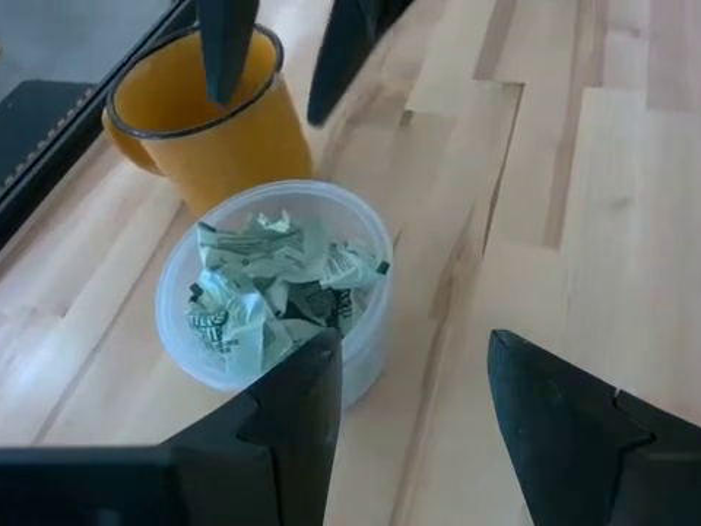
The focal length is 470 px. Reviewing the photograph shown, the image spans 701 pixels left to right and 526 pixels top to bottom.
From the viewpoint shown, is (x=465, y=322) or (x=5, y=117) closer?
(x=465, y=322)

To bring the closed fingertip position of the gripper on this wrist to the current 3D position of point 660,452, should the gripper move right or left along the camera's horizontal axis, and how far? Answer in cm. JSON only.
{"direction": "right", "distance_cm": 2.2}

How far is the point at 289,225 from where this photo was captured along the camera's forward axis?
0.691 ft

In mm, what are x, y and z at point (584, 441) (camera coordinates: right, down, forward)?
(33, 25, 65)

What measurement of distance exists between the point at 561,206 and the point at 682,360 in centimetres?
11.3

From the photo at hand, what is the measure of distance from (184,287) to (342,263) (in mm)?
71

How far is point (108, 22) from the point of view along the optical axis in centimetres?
243.9

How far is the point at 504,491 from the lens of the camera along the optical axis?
0.22 m

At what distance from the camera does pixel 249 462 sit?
0.166 ft

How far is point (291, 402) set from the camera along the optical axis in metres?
0.07

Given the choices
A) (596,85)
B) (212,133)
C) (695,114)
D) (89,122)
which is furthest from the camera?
(89,122)

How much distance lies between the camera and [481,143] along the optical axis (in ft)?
1.11

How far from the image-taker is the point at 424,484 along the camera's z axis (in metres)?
0.23

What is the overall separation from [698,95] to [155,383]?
1.357 feet

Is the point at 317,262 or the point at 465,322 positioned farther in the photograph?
the point at 465,322

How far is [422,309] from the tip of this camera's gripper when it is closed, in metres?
0.17

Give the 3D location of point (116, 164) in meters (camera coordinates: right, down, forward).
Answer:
(-0.199, -0.084, 0.411)

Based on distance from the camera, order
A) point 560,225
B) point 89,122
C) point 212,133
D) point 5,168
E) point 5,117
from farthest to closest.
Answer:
1. point 5,117
2. point 5,168
3. point 89,122
4. point 560,225
5. point 212,133

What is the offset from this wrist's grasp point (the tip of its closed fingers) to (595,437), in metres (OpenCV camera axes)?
(0.018, 0.004, -0.046)

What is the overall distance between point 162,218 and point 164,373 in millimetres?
128

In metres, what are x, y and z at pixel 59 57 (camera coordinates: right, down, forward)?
(-1.400, -0.988, 2.337)

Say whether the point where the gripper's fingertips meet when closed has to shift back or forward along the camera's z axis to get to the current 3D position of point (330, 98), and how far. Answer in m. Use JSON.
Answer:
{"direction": "forward", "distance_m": 0.047}

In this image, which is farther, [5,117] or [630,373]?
[5,117]

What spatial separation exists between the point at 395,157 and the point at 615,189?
5.94 inches

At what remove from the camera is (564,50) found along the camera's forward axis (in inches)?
14.86

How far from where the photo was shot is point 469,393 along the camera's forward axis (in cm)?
24.5

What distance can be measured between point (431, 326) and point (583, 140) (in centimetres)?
17.6
